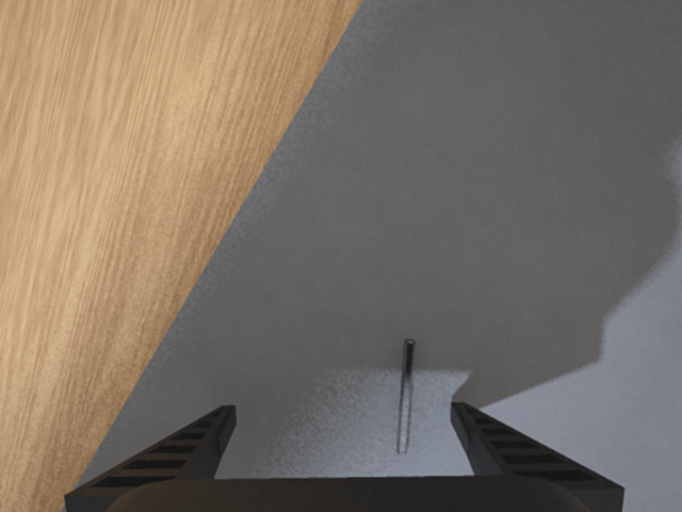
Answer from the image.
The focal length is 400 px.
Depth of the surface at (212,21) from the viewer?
14.1 centimetres
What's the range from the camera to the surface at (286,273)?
15.4 centimetres
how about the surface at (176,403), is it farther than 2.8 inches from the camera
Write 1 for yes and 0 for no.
1
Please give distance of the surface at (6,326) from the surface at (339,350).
13.6 centimetres
